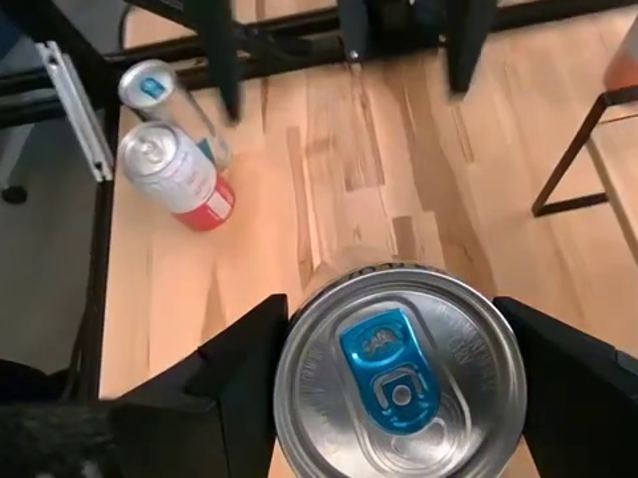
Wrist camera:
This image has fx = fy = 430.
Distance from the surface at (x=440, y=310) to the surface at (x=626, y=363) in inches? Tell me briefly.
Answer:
Around 1.4 in.
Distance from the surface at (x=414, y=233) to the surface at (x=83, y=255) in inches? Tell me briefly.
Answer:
Around 56.5 in.
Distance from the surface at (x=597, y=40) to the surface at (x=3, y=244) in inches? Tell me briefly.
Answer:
Around 73.7 in.
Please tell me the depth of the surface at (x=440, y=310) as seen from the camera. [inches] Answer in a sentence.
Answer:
It's 3.6 in away.
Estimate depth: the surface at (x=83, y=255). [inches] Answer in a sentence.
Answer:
I'd estimate 61.1 in.
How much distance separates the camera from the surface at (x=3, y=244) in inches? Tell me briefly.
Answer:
Approximately 64.4 in.
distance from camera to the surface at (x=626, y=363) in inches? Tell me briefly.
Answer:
2.6 in, roughly.
